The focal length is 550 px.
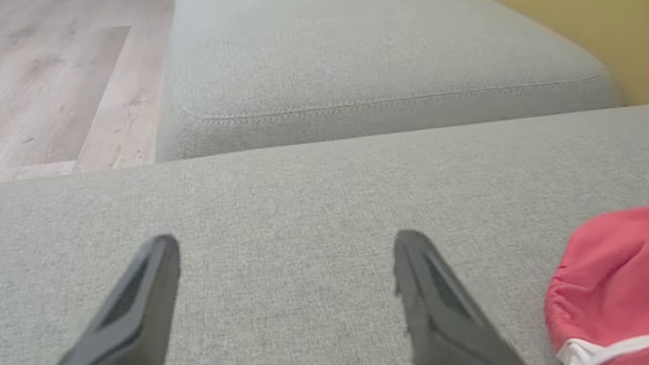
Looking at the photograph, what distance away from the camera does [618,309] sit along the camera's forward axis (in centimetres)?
22.2

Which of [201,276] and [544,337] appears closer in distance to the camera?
[544,337]

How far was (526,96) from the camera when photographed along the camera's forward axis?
2.107 feet

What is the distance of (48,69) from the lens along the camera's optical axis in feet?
5.90

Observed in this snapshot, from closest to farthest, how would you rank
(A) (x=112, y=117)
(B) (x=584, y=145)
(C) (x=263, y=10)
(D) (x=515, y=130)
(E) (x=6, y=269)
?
1. (E) (x=6, y=269)
2. (B) (x=584, y=145)
3. (D) (x=515, y=130)
4. (C) (x=263, y=10)
5. (A) (x=112, y=117)

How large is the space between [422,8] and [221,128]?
391 mm

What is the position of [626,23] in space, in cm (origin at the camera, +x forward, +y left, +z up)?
(71.3, -37.7, 19.9)

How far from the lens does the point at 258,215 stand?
342 mm

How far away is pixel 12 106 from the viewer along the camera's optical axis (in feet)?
5.00

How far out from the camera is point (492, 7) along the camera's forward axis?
0.88 meters

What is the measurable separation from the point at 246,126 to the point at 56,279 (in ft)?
1.07

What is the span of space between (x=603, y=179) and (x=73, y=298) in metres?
0.33

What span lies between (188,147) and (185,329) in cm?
37.4

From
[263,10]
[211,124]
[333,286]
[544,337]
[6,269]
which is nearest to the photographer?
[544,337]

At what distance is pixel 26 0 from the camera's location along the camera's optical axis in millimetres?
2852

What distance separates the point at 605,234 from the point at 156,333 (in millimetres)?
219

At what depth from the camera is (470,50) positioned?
2.227ft

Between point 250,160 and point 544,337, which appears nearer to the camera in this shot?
point 544,337

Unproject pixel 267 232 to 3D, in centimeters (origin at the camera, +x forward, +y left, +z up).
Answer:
(32.4, 3.4, -3.0)

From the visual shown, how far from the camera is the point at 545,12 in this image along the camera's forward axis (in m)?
0.87

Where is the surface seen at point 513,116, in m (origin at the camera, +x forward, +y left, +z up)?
(0.645, -0.215, 0.075)

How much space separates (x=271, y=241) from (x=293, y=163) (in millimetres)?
112

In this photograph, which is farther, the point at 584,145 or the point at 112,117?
the point at 112,117
